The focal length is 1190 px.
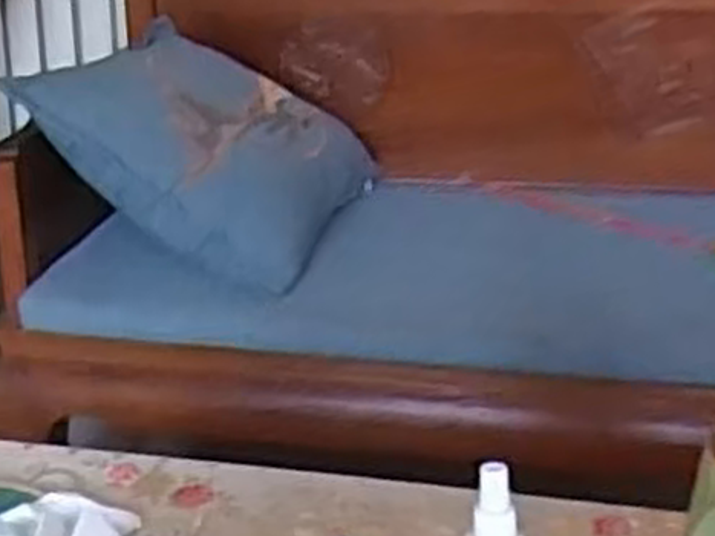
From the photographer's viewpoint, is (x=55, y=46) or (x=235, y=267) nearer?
(x=235, y=267)

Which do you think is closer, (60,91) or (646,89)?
(60,91)

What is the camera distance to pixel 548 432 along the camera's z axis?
5.508ft

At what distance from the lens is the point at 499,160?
212.6 cm

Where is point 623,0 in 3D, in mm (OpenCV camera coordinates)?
(425, -430, 1978)

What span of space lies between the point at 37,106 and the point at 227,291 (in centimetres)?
38.1

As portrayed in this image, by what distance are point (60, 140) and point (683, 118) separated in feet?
3.364

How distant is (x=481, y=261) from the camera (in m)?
1.682

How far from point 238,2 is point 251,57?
10.3 cm

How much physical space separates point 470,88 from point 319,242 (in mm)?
513

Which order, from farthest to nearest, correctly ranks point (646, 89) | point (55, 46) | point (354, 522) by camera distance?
1. point (55, 46)
2. point (646, 89)
3. point (354, 522)

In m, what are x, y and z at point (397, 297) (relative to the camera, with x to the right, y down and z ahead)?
(0.055, 0.042, 1.692)

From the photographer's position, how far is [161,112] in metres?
1.709

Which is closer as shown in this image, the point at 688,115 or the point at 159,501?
the point at 159,501

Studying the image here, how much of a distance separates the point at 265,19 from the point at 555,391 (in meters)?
0.856

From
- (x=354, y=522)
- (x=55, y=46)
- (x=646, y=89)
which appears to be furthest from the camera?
(x=55, y=46)

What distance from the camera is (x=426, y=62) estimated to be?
6.761 feet

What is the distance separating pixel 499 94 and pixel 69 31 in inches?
33.02

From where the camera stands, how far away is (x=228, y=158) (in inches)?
67.50

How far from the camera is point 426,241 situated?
5.563 ft

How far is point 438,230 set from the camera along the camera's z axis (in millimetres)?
1695

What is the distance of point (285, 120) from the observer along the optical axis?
6.017 ft

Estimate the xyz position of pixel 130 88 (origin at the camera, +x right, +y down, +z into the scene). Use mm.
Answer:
(-332, -265, 1725)
